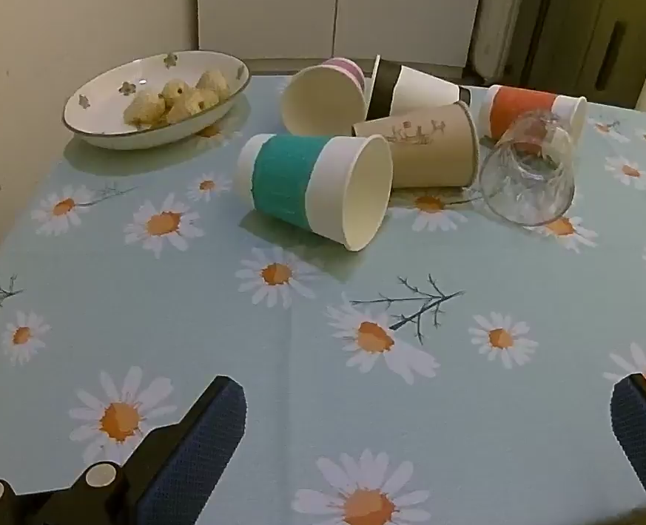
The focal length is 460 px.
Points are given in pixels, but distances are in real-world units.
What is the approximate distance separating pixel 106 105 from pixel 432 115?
363 millimetres

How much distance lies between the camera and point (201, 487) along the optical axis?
0.293 feet

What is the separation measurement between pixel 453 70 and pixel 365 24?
387mm

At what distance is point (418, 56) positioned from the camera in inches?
60.73

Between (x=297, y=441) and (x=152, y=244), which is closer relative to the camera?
(x=297, y=441)

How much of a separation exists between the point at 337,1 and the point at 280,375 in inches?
59.42

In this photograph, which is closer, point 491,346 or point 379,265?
point 491,346

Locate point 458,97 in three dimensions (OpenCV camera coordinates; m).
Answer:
(0.116, -0.148, 0.377)

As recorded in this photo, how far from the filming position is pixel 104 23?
881 millimetres

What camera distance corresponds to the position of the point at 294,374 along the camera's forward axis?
24.0 centimetres

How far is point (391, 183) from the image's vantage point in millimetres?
320

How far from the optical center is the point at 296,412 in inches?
8.80

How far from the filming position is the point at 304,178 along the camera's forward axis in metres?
0.275

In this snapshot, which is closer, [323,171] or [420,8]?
[323,171]

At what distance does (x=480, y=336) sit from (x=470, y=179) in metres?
0.134

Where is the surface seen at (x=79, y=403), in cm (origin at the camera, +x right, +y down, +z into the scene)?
(-14.1, 7.6, 22.3)

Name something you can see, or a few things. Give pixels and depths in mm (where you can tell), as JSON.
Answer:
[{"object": "glass tumbler", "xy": [530, 177]}, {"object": "kraft cup", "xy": [422, 144], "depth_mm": 315}, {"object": "teal-banded cup", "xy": [311, 192], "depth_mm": 273}, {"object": "daisy tablecloth", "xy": [297, 322], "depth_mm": 266}]

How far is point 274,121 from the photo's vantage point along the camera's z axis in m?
0.439
